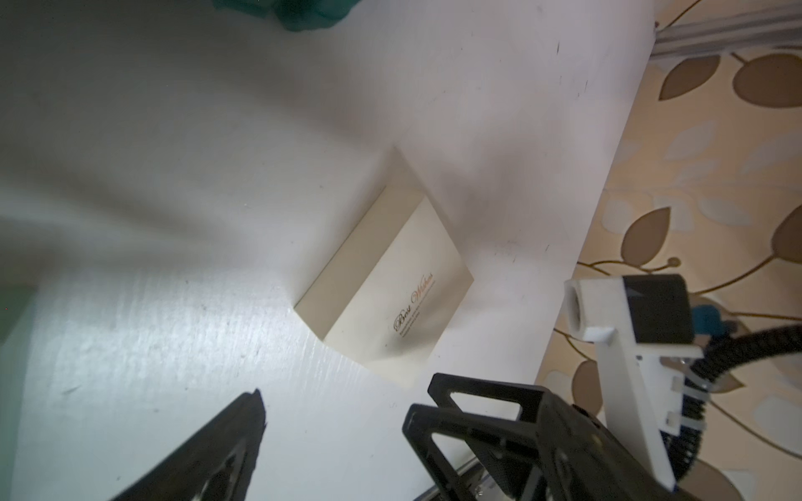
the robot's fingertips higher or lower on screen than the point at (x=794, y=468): higher
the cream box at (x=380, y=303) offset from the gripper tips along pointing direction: 72 millimeters
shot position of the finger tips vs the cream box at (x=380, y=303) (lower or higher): lower
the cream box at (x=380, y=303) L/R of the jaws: left
